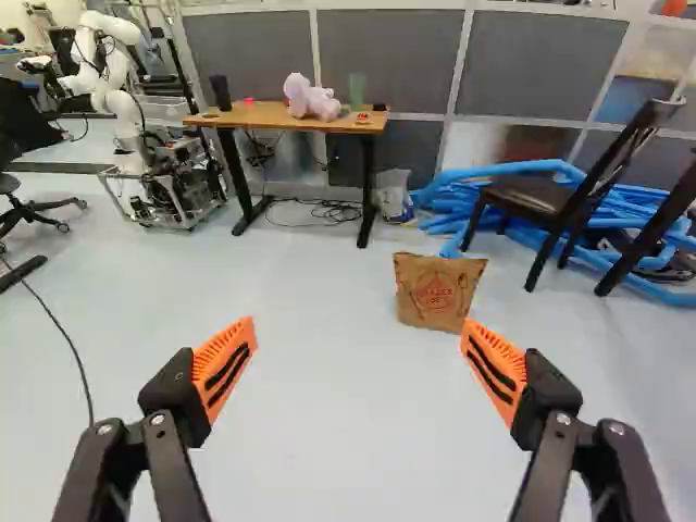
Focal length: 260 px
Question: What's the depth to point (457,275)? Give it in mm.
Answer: about 1122 mm

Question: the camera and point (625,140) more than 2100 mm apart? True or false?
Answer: false

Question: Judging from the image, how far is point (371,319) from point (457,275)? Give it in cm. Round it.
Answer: about 45 cm

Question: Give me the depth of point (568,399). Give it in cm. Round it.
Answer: about 11 cm

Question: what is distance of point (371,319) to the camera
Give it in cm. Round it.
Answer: about 127 cm

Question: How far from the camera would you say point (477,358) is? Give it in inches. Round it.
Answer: about 6 in

